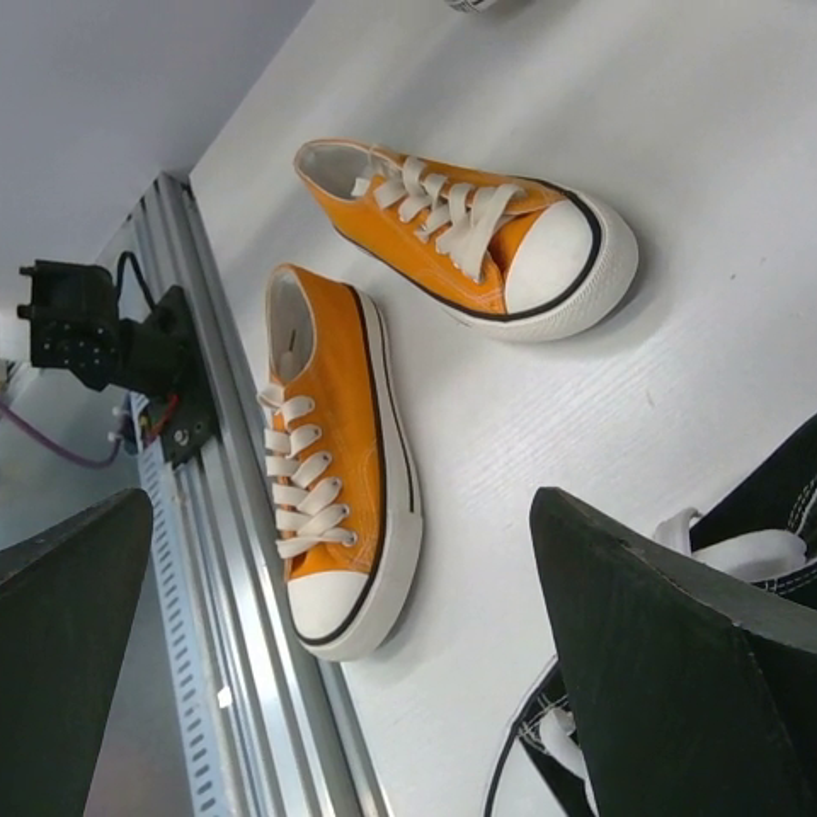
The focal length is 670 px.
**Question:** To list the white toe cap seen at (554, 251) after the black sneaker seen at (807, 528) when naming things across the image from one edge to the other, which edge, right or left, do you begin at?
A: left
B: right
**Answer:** B

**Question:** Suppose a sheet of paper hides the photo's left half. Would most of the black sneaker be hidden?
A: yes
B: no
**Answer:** B

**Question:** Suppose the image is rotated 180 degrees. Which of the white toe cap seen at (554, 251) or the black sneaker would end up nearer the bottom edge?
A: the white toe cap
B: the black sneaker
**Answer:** A

